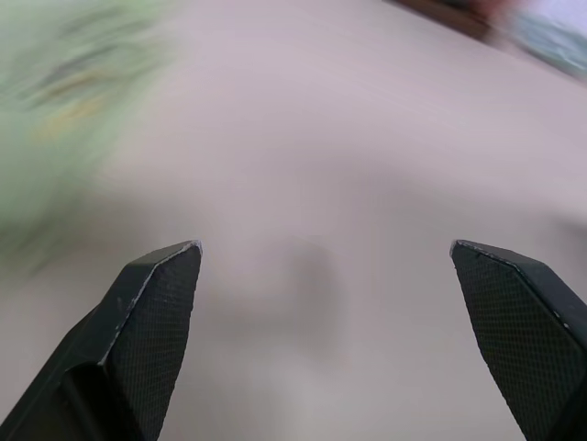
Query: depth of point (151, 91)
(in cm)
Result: Its depth is about 20.7 cm.
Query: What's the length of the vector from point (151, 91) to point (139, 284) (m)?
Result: 0.172 m
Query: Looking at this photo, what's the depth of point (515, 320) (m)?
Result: It's about 0.073 m away.
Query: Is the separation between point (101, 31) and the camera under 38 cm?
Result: Yes
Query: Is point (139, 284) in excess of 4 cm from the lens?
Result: Yes
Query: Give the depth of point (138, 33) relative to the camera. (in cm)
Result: I'd estimate 23.5 cm.
